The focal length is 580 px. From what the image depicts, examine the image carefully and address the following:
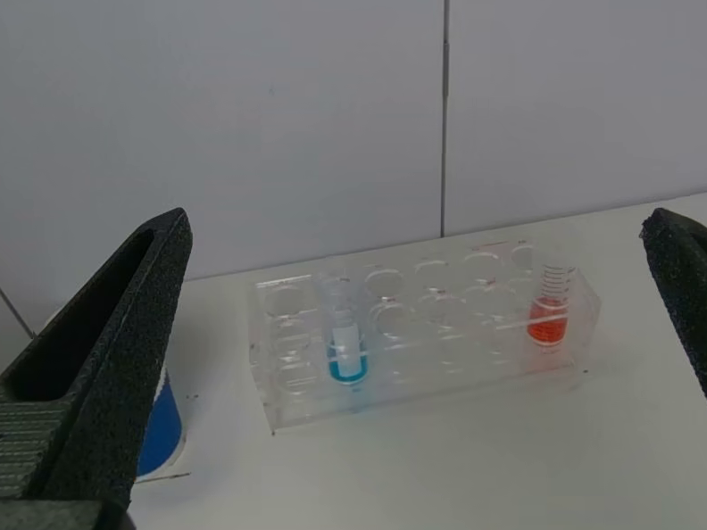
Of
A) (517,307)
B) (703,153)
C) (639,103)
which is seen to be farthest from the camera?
(703,153)

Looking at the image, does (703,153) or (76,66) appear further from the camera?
(703,153)

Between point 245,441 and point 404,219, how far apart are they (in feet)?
0.799

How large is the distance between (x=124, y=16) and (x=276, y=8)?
0.100 meters

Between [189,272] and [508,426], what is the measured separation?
0.314m

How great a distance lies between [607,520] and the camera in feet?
1.170

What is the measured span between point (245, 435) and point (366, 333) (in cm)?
12.1

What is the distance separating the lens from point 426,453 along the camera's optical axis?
1.321 feet

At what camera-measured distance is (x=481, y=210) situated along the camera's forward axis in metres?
0.553

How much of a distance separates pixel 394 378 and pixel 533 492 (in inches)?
4.79

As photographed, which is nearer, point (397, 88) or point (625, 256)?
point (397, 88)

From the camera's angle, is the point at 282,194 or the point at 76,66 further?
the point at 282,194

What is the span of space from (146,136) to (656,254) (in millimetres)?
406

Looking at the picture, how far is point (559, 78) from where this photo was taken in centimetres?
46.6

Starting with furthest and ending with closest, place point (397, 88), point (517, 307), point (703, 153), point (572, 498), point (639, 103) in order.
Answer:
point (703, 153) > point (639, 103) > point (397, 88) > point (517, 307) > point (572, 498)

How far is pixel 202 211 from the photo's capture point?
0.500 m

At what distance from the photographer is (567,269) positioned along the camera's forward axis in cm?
36.5

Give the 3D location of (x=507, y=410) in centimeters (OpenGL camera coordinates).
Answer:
(11.3, -10.6, -42.1)

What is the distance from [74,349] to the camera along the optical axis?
0.284 feet

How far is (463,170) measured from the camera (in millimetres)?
517

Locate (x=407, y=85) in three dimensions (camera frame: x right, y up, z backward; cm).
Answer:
(4.3, 14.2, -44.9)

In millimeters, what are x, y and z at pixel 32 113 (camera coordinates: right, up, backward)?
(-230, 109, -414)

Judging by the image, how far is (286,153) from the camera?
47.4cm
